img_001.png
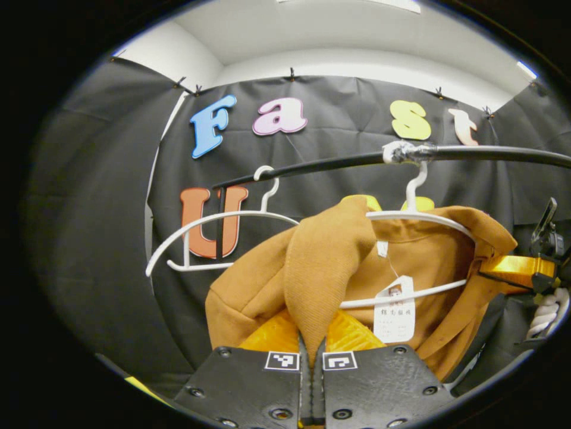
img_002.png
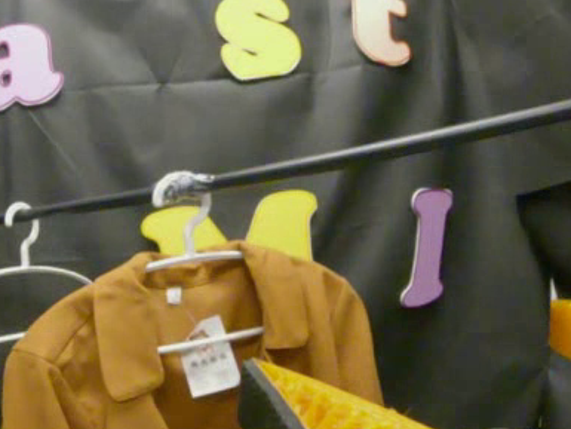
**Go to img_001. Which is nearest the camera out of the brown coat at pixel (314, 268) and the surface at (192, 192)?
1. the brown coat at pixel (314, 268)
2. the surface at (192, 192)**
1

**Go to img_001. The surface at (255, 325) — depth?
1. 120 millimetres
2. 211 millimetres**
1

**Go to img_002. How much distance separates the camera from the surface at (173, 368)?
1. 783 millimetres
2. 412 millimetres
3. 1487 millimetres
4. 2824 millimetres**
2

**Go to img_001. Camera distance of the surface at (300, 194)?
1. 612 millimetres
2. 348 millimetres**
1

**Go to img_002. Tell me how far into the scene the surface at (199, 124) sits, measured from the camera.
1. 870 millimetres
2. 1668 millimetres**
1

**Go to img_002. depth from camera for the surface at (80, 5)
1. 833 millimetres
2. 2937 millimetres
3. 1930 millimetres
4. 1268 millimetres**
1

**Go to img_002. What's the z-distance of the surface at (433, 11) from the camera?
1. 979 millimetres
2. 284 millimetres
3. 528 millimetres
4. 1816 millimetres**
1

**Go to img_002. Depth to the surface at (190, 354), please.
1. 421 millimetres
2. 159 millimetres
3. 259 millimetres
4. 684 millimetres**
1

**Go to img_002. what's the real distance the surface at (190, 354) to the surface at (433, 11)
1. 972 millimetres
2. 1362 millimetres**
1

